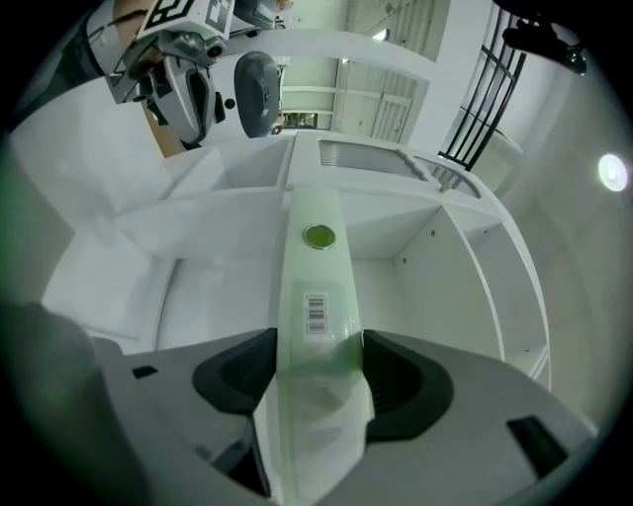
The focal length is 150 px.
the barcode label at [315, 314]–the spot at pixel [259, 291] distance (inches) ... 12.6
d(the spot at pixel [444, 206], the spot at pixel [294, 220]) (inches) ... 12.5
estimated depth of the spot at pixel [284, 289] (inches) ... 4.0
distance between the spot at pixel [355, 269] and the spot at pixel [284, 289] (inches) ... 13.8
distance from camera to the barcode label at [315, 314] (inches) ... 3.7
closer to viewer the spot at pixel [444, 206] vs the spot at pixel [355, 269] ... spot at pixel [444, 206]
